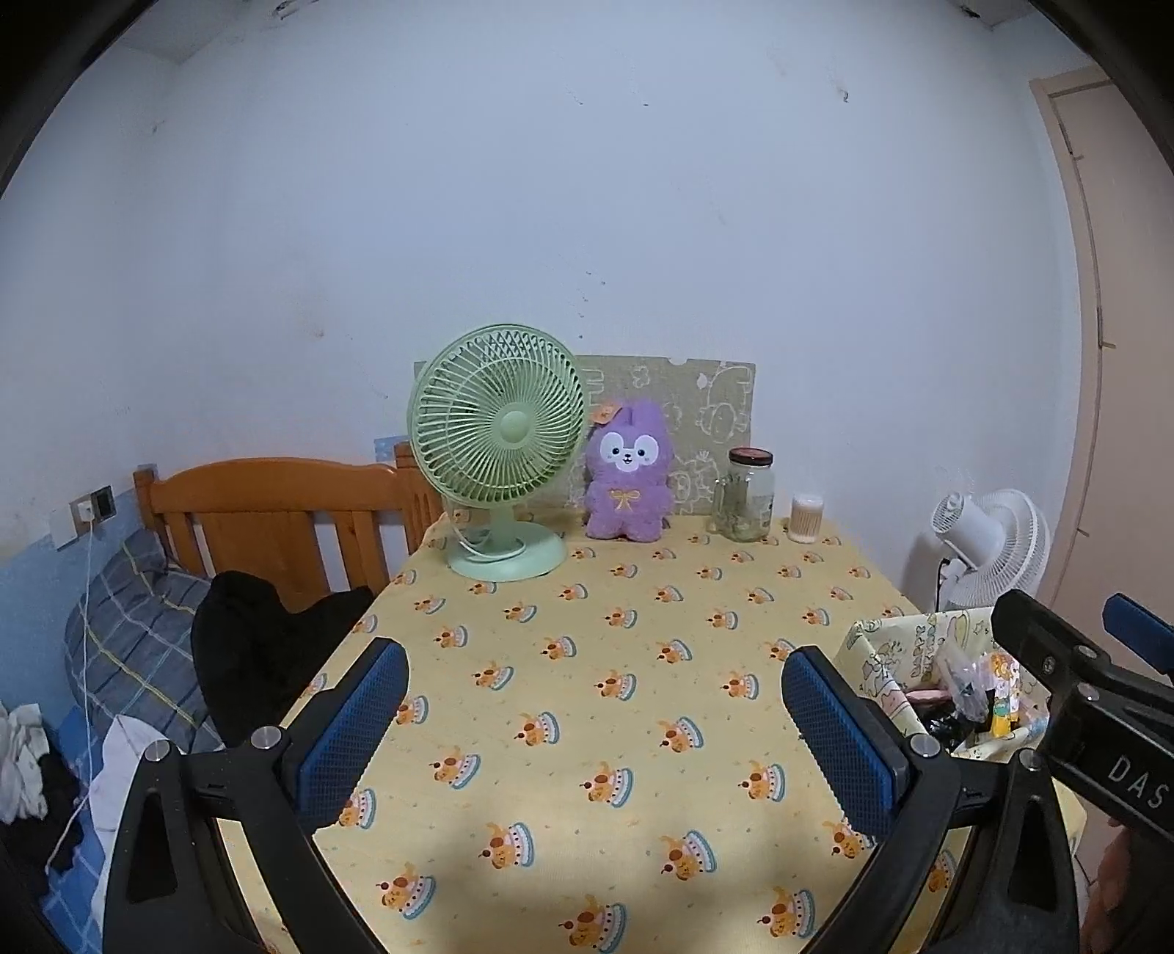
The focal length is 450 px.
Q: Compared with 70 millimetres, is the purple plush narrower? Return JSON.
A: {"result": false}
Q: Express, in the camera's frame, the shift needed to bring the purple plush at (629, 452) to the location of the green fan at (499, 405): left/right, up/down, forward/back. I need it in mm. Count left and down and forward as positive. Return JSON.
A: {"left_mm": 161, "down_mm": -24, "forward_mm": -218}
